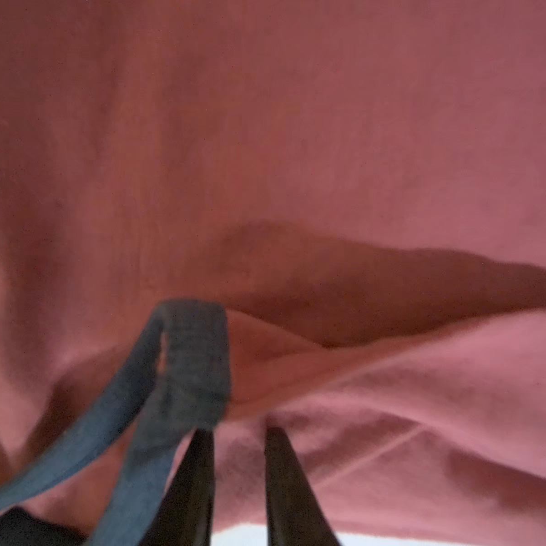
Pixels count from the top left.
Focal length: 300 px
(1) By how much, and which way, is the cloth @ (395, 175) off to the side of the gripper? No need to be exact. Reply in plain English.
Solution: It comes to 4 cm right.
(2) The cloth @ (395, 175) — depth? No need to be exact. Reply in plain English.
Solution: About 8 cm.
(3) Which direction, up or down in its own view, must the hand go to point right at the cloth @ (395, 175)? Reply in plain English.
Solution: Looks like up.
